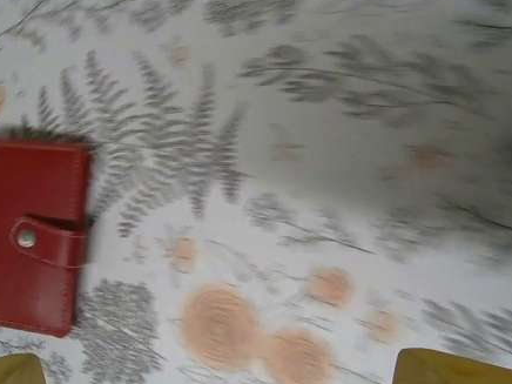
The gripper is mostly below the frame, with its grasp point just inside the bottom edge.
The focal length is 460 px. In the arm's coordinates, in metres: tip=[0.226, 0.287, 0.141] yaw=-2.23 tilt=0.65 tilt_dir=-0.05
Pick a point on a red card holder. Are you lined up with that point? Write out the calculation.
Red card holder: at (26, 228)
Where the gripper would land if lowered straight down: (326, 297)
Offset right in the picture ≈ -0.153 m
Offset up in the picture ≈ 0.034 m
Picture right, in the arm's axes = (cos(yaw), sin(yaw)) = (cos(-2.23), sin(-2.23)) = (-0.612, -0.790)
Picture up, in the arm's axes = (-sin(yaw), cos(yaw)) = (0.790, -0.612)
Move = offset right × picture right + offset up × picture up = -0.153 × (-0.612, -0.790) + 0.034 × (0.790, -0.612) = (0.120, 0.100) m
Goal = tip + move = (0.226, 0.287) + (0.120, 0.100) = (0.346, 0.387) m
Length of the move = √(0.120² + 0.100²) = 0.156 m
Lined up (within 0.02 m)? 0.156 ≥ 0.02, so no
